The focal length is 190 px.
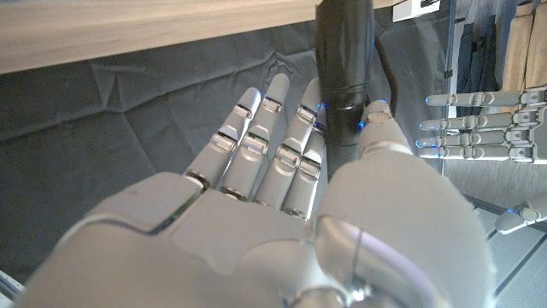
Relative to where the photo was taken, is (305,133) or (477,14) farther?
(477,14)

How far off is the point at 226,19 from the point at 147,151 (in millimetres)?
341

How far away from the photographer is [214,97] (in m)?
0.498

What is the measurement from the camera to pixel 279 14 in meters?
0.421

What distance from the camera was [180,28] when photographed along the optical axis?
13.80 inches

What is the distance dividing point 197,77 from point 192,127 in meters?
0.117

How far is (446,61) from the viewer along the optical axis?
2.617 ft

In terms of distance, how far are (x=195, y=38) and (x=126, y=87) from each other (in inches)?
7.30

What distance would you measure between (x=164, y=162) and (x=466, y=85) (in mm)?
2000

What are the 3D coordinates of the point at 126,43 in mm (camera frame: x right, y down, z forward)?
(-276, -199, 348)

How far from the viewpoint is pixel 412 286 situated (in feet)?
0.148

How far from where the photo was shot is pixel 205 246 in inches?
2.34

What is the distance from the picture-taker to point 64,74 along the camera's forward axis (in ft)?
1.266

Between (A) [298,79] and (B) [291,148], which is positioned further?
(A) [298,79]

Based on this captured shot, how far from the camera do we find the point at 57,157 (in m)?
0.416

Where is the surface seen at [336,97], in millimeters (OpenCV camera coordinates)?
(35, -34, 112)

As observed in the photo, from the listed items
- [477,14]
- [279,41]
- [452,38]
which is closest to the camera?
[279,41]

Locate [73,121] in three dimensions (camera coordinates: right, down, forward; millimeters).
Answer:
(-440, -79, 410)

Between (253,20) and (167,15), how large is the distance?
19.3 centimetres

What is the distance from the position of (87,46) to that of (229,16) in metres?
0.242

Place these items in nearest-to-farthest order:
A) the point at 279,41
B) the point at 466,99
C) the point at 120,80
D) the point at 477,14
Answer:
the point at 466,99
the point at 120,80
the point at 279,41
the point at 477,14

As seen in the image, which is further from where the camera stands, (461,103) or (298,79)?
(298,79)

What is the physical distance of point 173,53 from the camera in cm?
44.1
